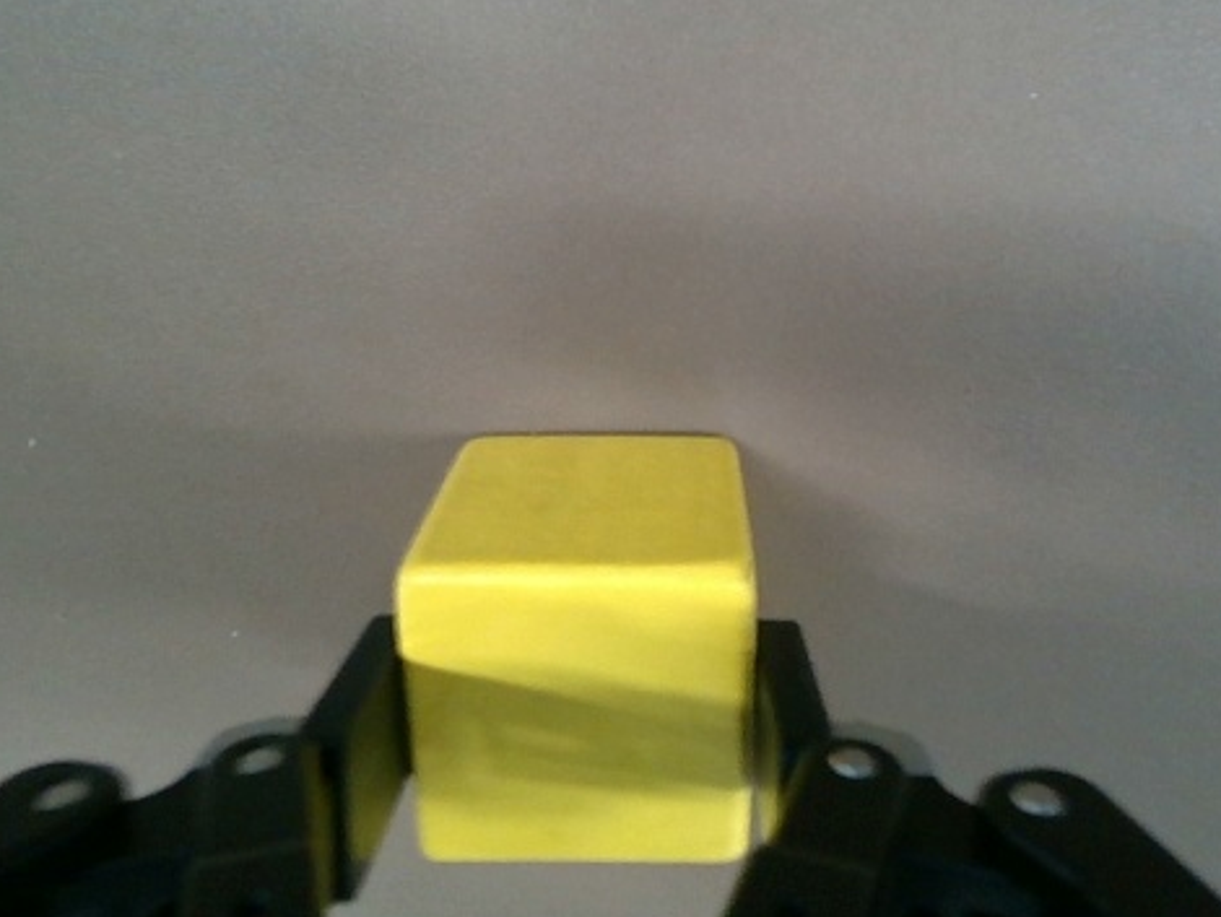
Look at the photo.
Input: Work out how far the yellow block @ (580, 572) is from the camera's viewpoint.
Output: 138 mm
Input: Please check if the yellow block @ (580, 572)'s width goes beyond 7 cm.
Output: No
